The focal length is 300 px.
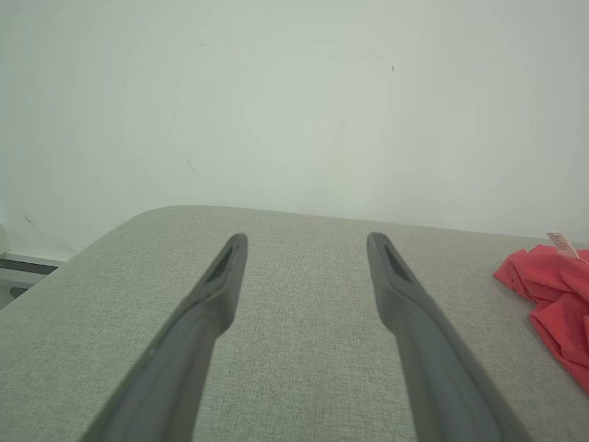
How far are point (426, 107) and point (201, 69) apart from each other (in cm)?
44.8

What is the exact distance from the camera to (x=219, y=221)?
0.475 m

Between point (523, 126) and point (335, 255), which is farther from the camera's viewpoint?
point (523, 126)

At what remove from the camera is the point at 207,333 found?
7.5 cm

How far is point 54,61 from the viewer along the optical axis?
0.625m

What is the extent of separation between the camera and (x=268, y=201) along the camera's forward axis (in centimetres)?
68.5

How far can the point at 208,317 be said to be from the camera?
7.7 cm

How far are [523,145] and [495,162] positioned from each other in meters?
0.061

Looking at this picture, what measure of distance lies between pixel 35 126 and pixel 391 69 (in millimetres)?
787

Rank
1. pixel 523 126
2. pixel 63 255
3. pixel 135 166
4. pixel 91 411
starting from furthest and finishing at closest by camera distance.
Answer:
1. pixel 63 255
2. pixel 135 166
3. pixel 523 126
4. pixel 91 411

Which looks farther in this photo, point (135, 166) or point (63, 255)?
point (63, 255)

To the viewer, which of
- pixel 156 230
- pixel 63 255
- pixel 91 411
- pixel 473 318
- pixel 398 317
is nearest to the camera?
pixel 398 317

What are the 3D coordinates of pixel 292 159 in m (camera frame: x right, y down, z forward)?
(-0.003, -0.132, 0.645)

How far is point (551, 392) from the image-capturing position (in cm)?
21.6

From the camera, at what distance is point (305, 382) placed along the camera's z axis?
0.731ft

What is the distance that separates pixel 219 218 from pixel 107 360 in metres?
0.283

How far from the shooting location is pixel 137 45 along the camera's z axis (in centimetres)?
59.7

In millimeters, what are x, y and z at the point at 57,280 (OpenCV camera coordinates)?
(-270, 68, 335)

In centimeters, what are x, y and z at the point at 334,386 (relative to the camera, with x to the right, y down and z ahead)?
(3.0, 12.7, 22.1)

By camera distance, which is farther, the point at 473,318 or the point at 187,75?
the point at 187,75

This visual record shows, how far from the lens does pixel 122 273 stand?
34.2cm

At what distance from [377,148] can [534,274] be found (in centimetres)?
39.3
